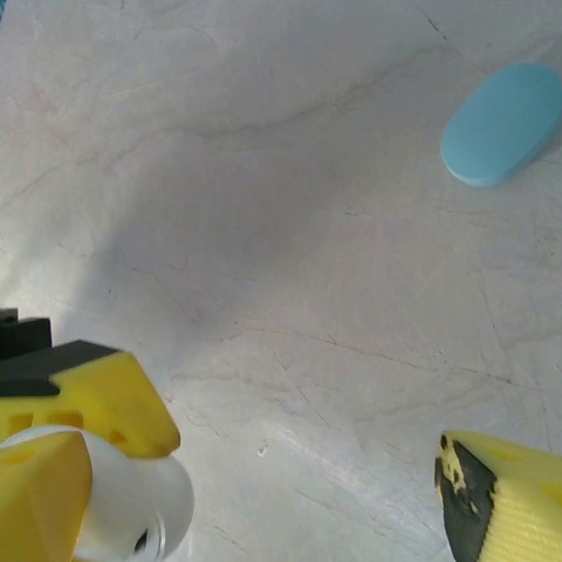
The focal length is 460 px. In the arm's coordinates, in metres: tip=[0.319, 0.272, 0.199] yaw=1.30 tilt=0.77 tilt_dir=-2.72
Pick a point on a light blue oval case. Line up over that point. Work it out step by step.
Light blue oval case: at (505, 123)
Where the gripper would land: (442, 376)
Offset right in the picture ~ 0.041 m
Offset up in the picture ~ 0.122 m
Picture right, in the arm's axes = (cos(yaw), sin(yaw)) = (cos(1.30), sin(1.30)) = (0.267, 0.964)
Picture up, in the arm's axes = (-sin(yaw), cos(yaw)) = (-0.964, 0.267)
Move = offset right * picture right + offset up * picture up = 0.041 * (0.267, 0.964) + 0.122 * (-0.964, 0.267) = (-0.107, 0.072) m
New position = tip + move = (0.319, 0.272) + (-0.107, 0.072) = (0.212, 0.344) m
Length of the move = sqrt((-0.107)**2 + 0.072**2) = 0.129 m
Lined up to begin with (within 0.02 m)? 0.129 >= 0.02, so no
